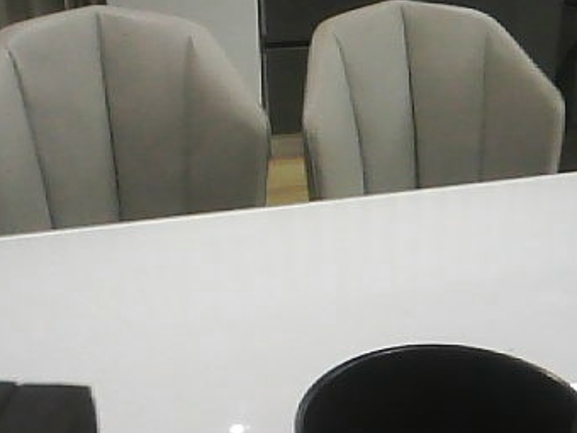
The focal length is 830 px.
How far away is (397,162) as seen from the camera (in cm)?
148.8

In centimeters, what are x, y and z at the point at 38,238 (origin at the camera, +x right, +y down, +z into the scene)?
(-27.3, 2.5, 93.2)

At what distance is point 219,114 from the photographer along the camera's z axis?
1.369m

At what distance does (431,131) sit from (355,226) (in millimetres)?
608

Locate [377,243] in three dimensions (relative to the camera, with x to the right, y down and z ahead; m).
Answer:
(0.096, 0.029, 0.893)

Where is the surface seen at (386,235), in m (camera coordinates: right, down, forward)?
(0.108, 0.021, 0.916)

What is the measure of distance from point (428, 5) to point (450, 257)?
0.788 m

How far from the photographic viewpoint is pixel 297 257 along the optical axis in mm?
868

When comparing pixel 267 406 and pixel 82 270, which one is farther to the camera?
pixel 82 270

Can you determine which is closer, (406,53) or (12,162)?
(12,162)

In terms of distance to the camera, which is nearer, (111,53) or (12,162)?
(12,162)

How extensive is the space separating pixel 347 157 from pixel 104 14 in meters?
0.464

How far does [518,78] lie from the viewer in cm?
143.8

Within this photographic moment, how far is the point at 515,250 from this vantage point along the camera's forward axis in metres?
0.869

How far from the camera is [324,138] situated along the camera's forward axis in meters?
1.359

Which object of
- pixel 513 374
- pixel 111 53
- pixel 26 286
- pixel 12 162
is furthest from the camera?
pixel 111 53

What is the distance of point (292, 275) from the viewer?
32.53 inches

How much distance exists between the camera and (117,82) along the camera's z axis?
1.407 metres

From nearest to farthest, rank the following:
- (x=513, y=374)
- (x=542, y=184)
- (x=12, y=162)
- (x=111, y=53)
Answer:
1. (x=513, y=374)
2. (x=542, y=184)
3. (x=12, y=162)
4. (x=111, y=53)

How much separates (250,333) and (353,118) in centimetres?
77.1

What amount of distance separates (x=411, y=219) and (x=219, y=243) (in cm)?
22.4

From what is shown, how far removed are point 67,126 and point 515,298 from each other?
859 millimetres

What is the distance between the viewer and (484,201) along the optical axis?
100.0cm
